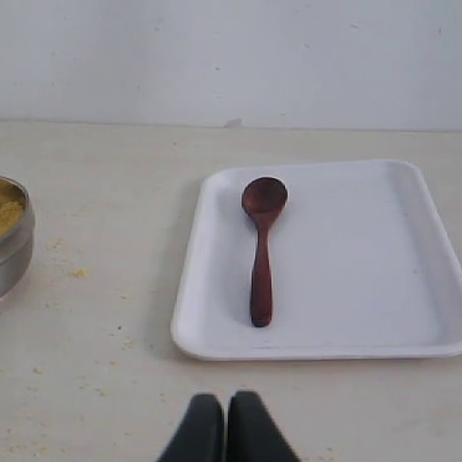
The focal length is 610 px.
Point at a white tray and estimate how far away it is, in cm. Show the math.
Position in the image: (371, 285)
Edge pixels: (185, 263), (456, 257)
Size in the image = √((456 − 185)² + (263 − 257)²) = 271 px
Actual size ≈ 19.6 cm
Distance = focal length × actual size ÷ size in the image = 610 × 19.6 ÷ 271 = 44.1 cm
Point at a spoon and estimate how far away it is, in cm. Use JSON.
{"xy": [265, 193], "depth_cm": 52.8}
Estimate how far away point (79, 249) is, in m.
0.51
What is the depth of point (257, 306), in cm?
41.5
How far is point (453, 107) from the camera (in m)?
0.62
